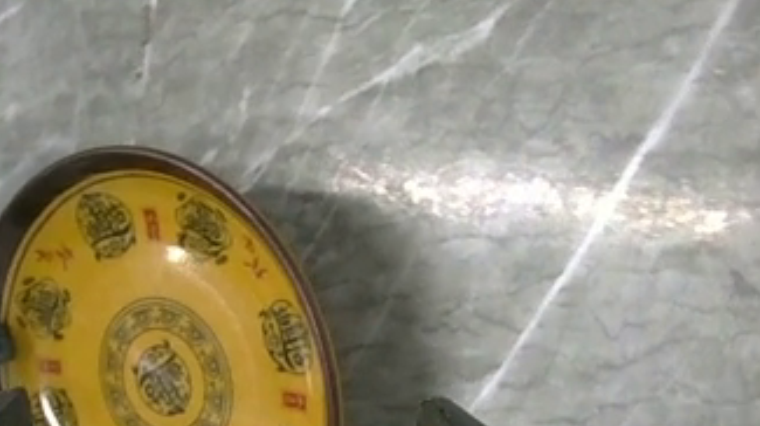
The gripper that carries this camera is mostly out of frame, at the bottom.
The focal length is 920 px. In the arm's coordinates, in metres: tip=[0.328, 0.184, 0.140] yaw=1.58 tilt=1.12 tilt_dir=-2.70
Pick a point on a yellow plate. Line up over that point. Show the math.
Yellow plate: at (171, 363)
Where the gripper would land: (550, 400)
Gap right in the picture ~ -0.114 m
Gap up in the picture ~ 0.010 m
Picture right, in the arm's axes = (cos(yaw), sin(yaw)) = (cos(1.58), sin(1.58)) = (-0.009, 1.000)
Picture up, in the arm's axes = (-sin(yaw), cos(yaw)) = (-1.000, -0.009)
Move = gap right * picture right + gap up * picture up = -0.114 * (-0.009, 1.000) + 0.010 * (-1.000, -0.009) = (-0.009, -0.114) m
New position = tip + move = (0.328, 0.184) + (-0.009, -0.114) = (0.319, 0.070) m
Length of the move = sqrt((-0.009)**2 + (-0.114)**2) = 0.114 m
Lined up to begin with (within 0.02 m)? 0.114 >= 0.02, so no
